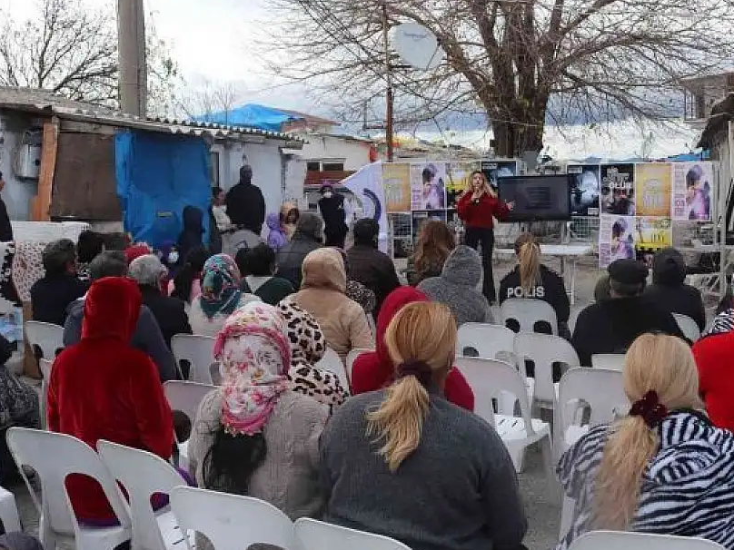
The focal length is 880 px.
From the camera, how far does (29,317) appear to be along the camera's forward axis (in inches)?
307

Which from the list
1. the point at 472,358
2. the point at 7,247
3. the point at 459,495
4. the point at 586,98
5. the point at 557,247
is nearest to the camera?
the point at 459,495

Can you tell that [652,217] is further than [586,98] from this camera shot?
No

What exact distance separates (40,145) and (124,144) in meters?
0.95

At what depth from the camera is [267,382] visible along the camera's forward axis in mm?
2841

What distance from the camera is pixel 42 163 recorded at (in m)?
10.6

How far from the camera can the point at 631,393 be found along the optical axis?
7.80 feet

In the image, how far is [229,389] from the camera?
9.35ft

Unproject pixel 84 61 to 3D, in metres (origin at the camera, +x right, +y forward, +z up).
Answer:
(-9.20, 29.22, 6.99)

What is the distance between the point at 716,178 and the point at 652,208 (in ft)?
3.26

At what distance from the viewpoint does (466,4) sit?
16972 millimetres

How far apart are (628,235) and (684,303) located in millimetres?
6748

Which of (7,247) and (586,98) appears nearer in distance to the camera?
(7,247)

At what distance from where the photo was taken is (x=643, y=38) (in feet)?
53.9

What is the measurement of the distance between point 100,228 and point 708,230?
8730 mm

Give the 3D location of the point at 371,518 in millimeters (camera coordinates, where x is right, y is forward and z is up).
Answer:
(15, 2477, -688)

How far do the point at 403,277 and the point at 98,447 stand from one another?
9724 millimetres

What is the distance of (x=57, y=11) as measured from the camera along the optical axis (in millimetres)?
29012

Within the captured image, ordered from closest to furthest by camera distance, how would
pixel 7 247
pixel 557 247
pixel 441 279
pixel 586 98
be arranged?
pixel 441 279 → pixel 7 247 → pixel 557 247 → pixel 586 98

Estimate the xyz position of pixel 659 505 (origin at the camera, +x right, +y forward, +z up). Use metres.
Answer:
(0.78, 2.29, -0.61)

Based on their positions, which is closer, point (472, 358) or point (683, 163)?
point (472, 358)

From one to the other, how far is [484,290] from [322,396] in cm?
810

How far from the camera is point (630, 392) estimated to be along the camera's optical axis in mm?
2377
